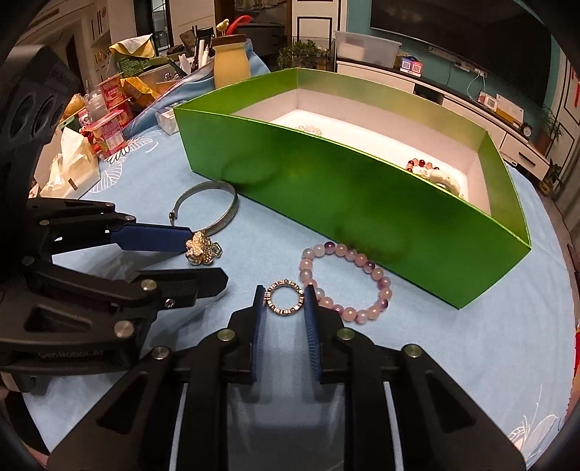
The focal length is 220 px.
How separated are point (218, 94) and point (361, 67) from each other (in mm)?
1615

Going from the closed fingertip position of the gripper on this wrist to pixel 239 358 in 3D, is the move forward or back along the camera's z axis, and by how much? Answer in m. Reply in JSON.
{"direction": "back", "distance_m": 0.059}

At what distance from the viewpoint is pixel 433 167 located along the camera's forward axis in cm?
21.9

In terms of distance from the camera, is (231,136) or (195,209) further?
(195,209)

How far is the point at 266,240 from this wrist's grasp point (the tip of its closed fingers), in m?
0.045

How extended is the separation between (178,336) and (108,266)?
94mm

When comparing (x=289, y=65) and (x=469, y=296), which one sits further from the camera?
(x=289, y=65)

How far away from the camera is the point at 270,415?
8.6cm

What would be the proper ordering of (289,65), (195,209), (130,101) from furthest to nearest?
(289,65) → (130,101) → (195,209)

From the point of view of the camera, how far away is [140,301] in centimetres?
6.8

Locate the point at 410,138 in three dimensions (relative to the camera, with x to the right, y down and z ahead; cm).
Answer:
(16.0, -12.6, 23.8)

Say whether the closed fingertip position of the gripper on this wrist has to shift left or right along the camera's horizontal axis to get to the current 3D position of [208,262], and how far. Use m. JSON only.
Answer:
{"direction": "left", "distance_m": 0.052}

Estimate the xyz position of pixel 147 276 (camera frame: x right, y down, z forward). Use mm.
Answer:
(-61, 18, 84)

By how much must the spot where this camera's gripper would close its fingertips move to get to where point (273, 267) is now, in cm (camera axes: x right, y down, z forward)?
(-1.0, -1.6, 1.3)

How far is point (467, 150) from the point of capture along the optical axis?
0.633ft

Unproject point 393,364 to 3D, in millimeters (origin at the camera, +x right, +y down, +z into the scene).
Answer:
(39, 47, 64)

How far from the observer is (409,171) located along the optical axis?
0.087m

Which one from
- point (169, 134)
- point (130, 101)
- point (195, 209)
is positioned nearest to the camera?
point (195, 209)

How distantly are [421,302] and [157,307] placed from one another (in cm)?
14.9

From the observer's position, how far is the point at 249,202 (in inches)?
7.07

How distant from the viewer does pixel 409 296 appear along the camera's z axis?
12.6 cm

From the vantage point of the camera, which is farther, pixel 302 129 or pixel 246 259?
pixel 302 129

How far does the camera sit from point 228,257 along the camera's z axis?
14.7cm

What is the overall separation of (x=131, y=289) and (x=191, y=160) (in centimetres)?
16.1

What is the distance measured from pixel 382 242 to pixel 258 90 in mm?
227

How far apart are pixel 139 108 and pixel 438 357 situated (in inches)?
23.06

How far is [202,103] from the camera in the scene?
0.582ft
